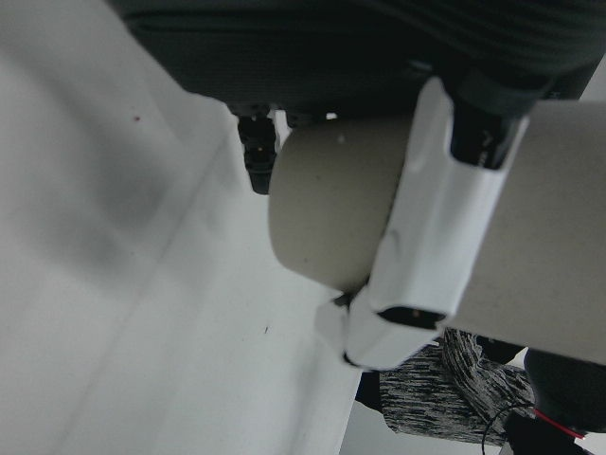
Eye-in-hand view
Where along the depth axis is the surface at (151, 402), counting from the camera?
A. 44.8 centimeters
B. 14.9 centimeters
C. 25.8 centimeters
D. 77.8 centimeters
C. 25.8 centimeters
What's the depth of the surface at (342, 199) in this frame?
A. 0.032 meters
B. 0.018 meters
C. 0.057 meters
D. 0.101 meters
D. 0.101 meters
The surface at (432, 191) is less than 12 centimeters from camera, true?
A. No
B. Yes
B. Yes
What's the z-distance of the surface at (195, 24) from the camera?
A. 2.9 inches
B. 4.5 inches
A. 2.9 inches
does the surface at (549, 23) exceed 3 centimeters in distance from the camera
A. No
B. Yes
B. Yes
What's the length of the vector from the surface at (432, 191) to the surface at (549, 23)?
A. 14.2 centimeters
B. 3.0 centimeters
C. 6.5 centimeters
B. 3.0 centimeters
